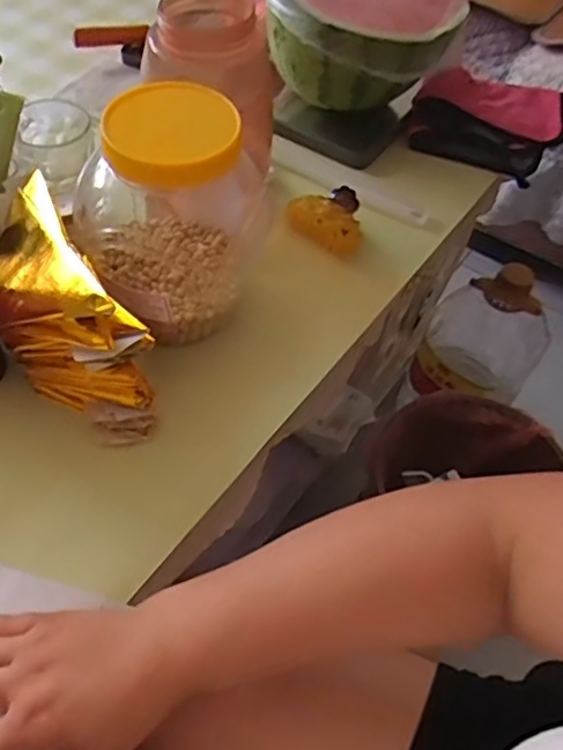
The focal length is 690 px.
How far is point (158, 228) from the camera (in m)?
0.477
